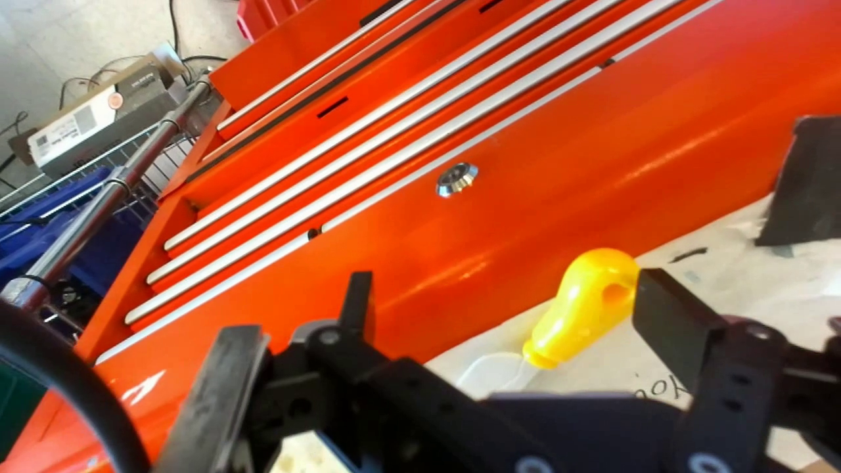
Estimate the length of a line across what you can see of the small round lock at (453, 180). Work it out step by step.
True span ≈ 2.2 cm
Opposite edges: (437, 191), (476, 166)
Span in pixels = √((476 - 437)² + (191 - 166)²) = 46 px
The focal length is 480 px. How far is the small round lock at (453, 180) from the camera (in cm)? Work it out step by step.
Distance from the camera = focal length × true span / span in pixels = 480 × 2.2 / 46 = 23.0 cm
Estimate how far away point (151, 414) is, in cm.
22.8
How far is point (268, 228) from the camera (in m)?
0.34
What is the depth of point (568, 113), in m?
0.23
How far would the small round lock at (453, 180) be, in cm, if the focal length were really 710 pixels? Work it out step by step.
Distance from the camera = focal length × true span / span in pixels = 710 × 2.2 / 46 = 34.0 cm
